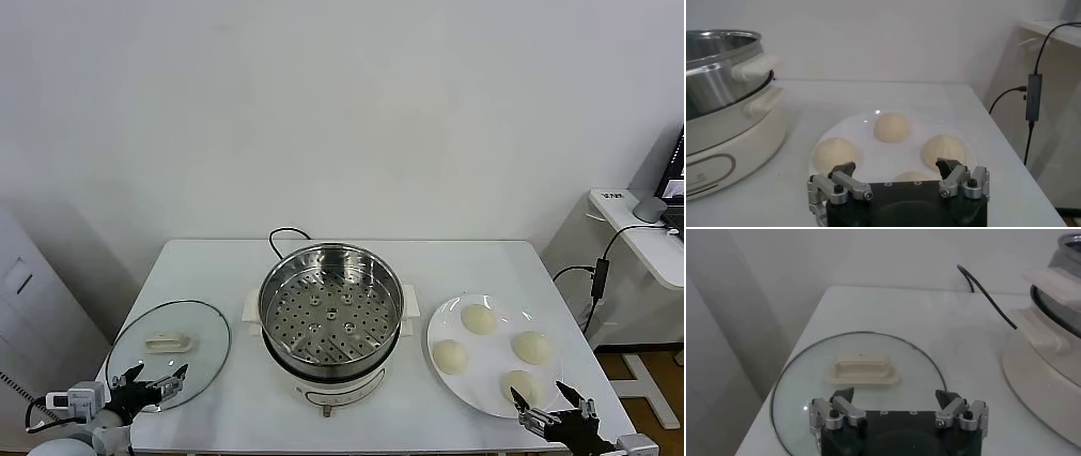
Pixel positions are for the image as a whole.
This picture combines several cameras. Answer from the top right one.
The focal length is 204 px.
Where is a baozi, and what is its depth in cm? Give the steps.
Pixel: (893, 127)
Endpoints: (873, 127), (909, 127)
Span in pixels = 909 - 873 = 36 px
True span: about 8.6 cm
Distance from the camera = focal length * true span / span in pixels = 204 * 8.6 / 36 = 48.7 cm
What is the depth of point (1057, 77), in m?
0.569
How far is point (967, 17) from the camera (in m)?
0.608
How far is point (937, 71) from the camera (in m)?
0.713
